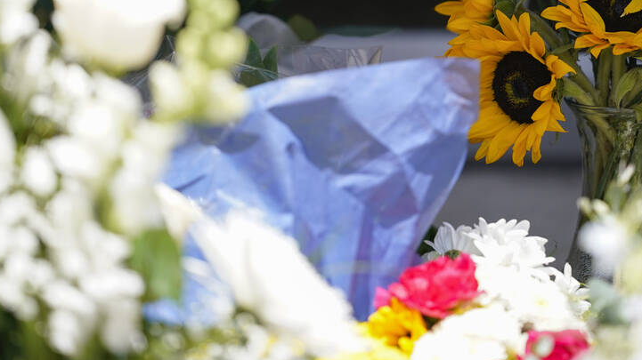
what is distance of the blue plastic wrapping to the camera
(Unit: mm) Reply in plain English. Approximately 1143 millimeters.
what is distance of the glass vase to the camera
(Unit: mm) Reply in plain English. Approximately 1388 millimeters.
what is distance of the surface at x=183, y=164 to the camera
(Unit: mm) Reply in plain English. Approximately 1173 millimeters.
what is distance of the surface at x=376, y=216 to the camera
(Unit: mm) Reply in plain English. Approximately 1145 millimeters.
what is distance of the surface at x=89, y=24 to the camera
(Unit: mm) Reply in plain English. Approximately 930 millimeters.
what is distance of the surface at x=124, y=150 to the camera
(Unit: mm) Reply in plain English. Approximately 922 millimeters.
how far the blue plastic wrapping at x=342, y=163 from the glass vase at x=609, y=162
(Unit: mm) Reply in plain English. 332 millimeters
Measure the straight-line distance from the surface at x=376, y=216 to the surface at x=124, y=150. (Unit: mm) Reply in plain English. Close to 273 millimeters.
